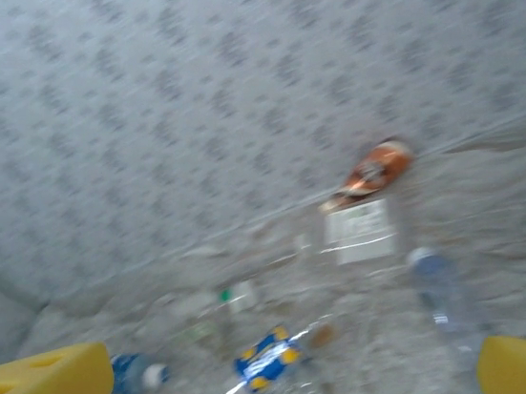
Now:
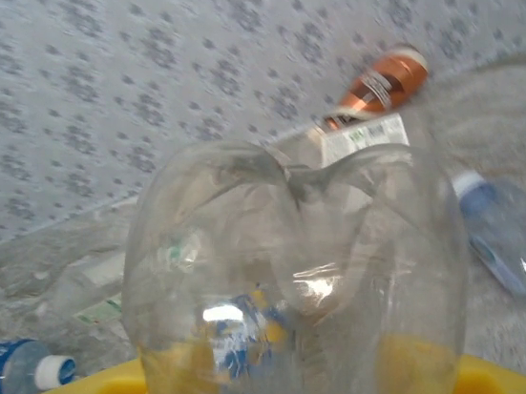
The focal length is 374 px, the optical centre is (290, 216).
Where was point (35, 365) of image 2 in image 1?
[145, 371]
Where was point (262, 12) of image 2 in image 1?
[286, 122]
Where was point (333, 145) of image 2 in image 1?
[336, 221]
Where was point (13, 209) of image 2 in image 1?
[116, 256]
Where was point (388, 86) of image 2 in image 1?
[379, 170]
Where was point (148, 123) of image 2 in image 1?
[209, 196]
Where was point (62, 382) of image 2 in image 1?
[162, 381]
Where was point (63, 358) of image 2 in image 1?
[162, 366]
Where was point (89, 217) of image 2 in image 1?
[168, 262]
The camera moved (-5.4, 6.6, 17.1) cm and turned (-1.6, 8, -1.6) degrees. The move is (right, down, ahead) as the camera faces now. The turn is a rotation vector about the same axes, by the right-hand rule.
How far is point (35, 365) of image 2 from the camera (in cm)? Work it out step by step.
In image 1: (145, 371)
Lens distortion: small
With the camera's turn undone = (145, 371) rotated by (1.6, -8, 1.6) degrees = (79, 364)
Parallax in x = 79 − 35 = 44 px
Pixels from centre = 79 − 290 = -211 px
Depth = (focal length × move right − pixels from centre × move ahead) ÷ parallax = (374 × (-5.4) − (-211) × 17.1) ÷ 44 = (-2019.6 − (-3608.1)) ÷ 44 = 1588.5 ÷ 44 = 36.1 cm
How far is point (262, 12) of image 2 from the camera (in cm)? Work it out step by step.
In image 1: (286, 122)
Lens distortion: small
With the camera's turn undone = (286, 122) rotated by (1.6, -8, 1.6) degrees = (236, 109)
Parallax in y = 109 − 12 = 97 px
Pixels from centre = 109 − 216 = -107 px
Depth = (focal length × move down − pixels from centre × move ahead) ÷ parallax = (374 × 6.6 − (-107) × 17.1) ÷ 97 = (2468.4 − (-1829.7)) ÷ 97 = 4298.1 ÷ 97 = 44.3 cm
